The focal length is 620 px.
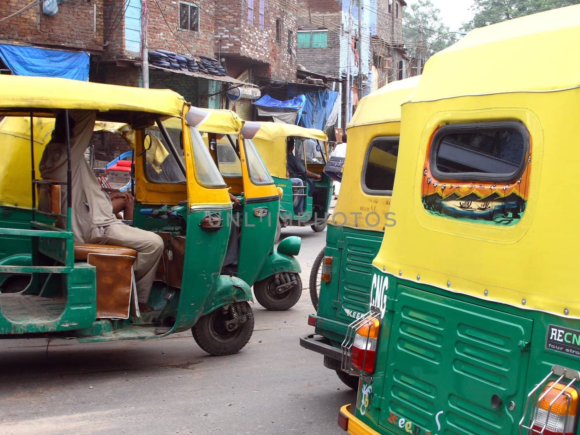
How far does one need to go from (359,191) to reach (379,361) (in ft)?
6.44

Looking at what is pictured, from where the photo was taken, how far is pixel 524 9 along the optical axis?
29.3 m

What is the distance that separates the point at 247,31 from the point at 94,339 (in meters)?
20.9

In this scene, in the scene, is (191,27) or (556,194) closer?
(556,194)

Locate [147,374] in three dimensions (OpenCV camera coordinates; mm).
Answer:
(-1216, 1338, 5362)

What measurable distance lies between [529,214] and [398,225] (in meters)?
0.85

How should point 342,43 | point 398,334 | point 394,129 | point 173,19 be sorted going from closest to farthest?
1. point 398,334
2. point 394,129
3. point 173,19
4. point 342,43

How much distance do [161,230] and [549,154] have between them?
449 cm

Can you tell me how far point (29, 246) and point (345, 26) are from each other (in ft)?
101

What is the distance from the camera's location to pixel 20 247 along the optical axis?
610 centimetres

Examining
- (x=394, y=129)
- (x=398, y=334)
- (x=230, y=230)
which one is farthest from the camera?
(x=230, y=230)

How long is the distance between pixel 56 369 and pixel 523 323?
13.7ft

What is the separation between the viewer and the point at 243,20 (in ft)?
77.9

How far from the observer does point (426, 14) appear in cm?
7186

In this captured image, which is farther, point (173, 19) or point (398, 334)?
point (173, 19)

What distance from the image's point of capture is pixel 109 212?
5.46 meters

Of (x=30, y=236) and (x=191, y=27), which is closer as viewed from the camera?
(x=30, y=236)

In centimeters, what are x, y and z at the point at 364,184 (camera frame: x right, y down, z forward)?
(59, -27, 496)

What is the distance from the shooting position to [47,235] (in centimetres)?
469

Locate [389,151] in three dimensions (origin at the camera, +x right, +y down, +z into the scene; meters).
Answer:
(0.77, -0.51, 4.81)

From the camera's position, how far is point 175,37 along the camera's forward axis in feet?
68.6

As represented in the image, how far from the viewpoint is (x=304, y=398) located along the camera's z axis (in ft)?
16.1

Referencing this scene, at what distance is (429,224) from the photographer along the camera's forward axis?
3037 mm
